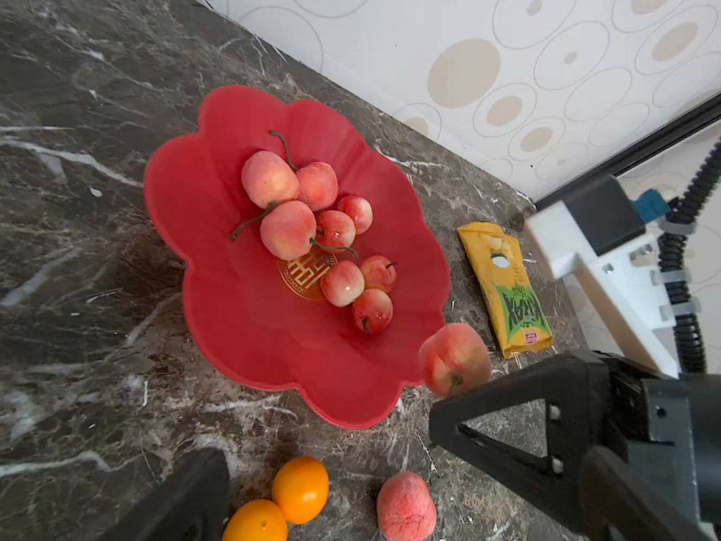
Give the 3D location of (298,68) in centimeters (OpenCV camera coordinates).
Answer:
(-6.7, -21.4, 41.8)

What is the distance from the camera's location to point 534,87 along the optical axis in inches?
20.64

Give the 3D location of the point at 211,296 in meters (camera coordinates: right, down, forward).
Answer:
(-0.086, 0.014, 0.228)

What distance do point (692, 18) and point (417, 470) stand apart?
65.1 cm

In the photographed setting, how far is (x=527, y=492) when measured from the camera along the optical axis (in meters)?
0.161

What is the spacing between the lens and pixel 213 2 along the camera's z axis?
37.9cm

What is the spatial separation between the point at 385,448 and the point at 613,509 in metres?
0.242

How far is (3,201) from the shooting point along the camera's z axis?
21.5 centimetres

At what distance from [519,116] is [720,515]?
57.1 centimetres

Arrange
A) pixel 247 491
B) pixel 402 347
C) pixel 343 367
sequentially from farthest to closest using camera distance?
pixel 402 347 > pixel 343 367 > pixel 247 491

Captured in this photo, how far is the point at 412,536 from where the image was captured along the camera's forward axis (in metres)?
0.249

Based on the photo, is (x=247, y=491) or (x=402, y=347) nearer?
(x=247, y=491)

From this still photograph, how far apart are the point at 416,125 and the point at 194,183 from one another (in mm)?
394

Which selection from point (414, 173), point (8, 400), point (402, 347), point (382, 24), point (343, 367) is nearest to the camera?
point (8, 400)

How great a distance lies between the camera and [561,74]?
510 millimetres

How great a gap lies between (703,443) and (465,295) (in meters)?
0.333

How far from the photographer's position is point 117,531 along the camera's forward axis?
0.241 ft

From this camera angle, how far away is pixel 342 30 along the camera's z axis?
1.385 ft

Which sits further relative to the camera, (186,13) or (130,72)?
(186,13)

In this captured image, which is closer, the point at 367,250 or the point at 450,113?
the point at 367,250

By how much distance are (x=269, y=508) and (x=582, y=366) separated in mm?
178

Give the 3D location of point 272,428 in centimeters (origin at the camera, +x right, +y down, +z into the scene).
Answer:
(-5.6, 9.7, 25.3)

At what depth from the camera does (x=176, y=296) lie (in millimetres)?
249
